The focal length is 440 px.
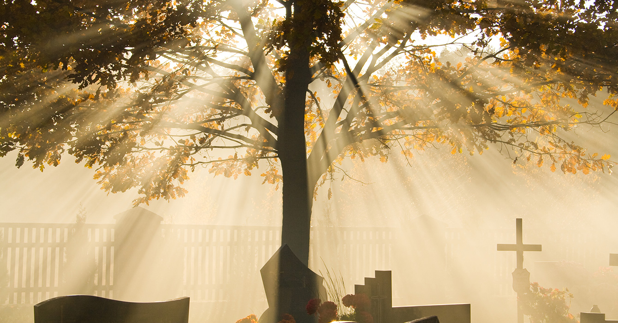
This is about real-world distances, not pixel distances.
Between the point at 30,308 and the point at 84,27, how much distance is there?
7.59 m

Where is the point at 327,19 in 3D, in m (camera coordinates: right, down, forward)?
(0.17, -1.32, 4.08)

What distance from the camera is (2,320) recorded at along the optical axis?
8.19 meters

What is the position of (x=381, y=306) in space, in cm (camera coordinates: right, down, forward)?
(80, 160, 486)

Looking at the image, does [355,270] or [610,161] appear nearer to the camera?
[610,161]

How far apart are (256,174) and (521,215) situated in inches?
582

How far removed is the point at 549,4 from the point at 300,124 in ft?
10.9

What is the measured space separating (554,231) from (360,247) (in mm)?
5993

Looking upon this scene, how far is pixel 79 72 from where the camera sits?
3912mm

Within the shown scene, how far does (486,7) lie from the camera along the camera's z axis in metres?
4.80

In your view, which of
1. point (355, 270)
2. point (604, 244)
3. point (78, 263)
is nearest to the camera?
point (78, 263)

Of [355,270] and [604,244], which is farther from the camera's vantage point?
[604,244]

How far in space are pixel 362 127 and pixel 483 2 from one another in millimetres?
2233

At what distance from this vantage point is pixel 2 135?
479 cm

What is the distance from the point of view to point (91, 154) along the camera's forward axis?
5.13 m

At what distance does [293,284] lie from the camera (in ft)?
14.9

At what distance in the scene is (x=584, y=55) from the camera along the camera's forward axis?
14.2ft

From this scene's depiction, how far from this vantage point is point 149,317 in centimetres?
452

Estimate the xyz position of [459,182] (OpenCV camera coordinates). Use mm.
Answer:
(7903, 1126, 23078)

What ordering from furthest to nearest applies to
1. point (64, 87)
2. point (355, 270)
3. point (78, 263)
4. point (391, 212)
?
point (391, 212)
point (355, 270)
point (78, 263)
point (64, 87)

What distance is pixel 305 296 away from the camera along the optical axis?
14.9 ft

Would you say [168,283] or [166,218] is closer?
[168,283]

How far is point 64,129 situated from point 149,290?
21.6 feet
